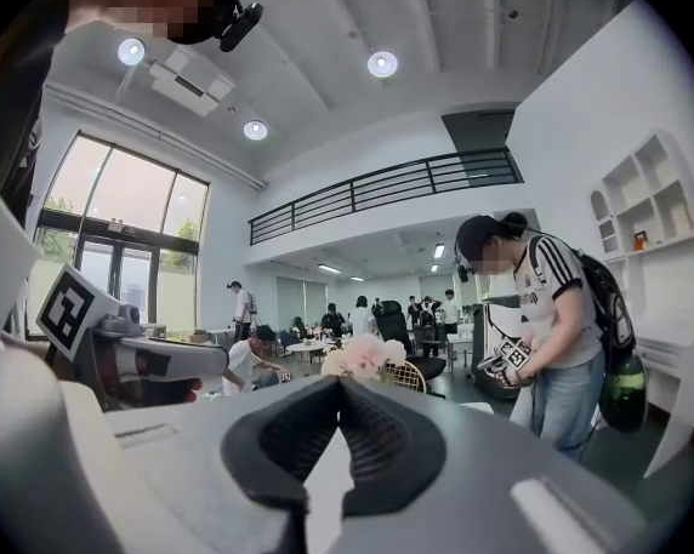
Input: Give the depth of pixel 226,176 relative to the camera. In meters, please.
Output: roughly 4.303m
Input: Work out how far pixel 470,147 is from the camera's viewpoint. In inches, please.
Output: roughly 138.2in
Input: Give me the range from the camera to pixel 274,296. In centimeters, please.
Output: roughly 570.4cm
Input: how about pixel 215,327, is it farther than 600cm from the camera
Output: no
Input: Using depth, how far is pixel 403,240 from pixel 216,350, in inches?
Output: roughly 168.3in
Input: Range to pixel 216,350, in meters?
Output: roughly 0.160m
